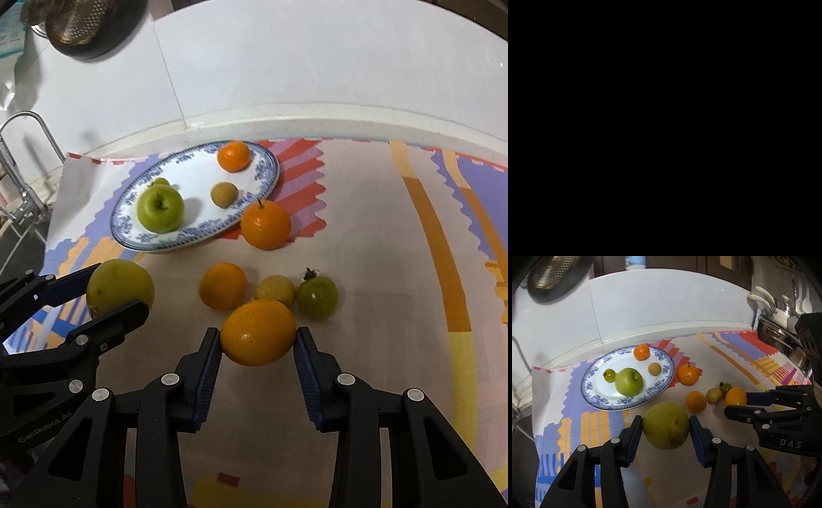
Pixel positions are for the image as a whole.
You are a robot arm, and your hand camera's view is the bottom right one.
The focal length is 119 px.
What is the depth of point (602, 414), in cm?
18.3
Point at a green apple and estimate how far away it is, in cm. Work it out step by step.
Pixel: (629, 382)
Endpoints: (620, 370), (637, 394)
Size in pixels = sqrt((637 - 620)^2 + (394 - 370)^2) = 29 px
Physical size ≈ 4.8 cm
Depth = focal length * physical size / size in pixels = 119 * 4.8 / 29 = 19.7 cm
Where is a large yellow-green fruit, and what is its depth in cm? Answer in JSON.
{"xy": [666, 425], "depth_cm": 9.4}
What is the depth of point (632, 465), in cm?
12.7
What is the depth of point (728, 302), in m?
0.343
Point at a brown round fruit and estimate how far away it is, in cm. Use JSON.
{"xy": [654, 369], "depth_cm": 23.3}
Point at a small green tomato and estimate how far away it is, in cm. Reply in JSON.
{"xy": [609, 375], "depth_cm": 22.4}
